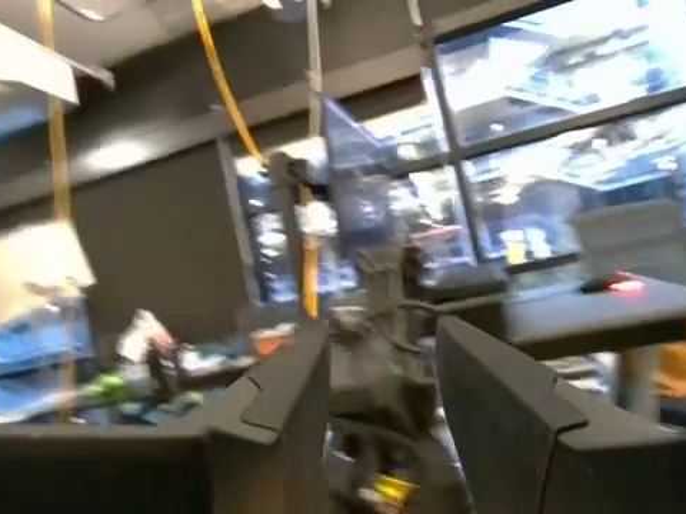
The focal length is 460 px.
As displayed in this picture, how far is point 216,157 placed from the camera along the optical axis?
3.205 metres

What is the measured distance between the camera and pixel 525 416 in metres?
0.064

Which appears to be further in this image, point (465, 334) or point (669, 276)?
point (669, 276)

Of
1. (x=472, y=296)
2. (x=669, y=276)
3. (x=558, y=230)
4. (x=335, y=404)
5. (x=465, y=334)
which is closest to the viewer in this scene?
(x=465, y=334)

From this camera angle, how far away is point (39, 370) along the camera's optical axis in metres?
3.356

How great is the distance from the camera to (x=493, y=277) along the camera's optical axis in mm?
861

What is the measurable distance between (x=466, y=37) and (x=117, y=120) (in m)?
2.559

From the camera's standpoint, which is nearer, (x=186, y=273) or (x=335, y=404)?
(x=335, y=404)

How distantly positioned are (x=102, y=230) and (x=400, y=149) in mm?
2239

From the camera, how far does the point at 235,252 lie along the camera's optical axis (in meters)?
3.147

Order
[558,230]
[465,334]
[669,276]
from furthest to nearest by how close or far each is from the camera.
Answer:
1. [558,230]
2. [669,276]
3. [465,334]

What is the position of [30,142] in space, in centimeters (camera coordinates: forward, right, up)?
(347.7, -239.8, 88.4)

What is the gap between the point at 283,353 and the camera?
0.084m

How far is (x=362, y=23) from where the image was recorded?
3.163m

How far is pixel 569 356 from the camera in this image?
0.822m

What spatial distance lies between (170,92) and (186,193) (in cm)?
77.2

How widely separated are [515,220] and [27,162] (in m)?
3.614

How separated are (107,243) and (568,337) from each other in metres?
3.287

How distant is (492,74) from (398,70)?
629 millimetres

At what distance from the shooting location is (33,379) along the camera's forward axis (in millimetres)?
3355

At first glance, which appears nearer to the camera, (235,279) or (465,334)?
(465,334)

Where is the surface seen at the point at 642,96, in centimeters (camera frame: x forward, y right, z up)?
(289.9, 186.1, 99.9)

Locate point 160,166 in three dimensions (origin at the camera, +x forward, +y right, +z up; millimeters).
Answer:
(3276, -1303, 648)
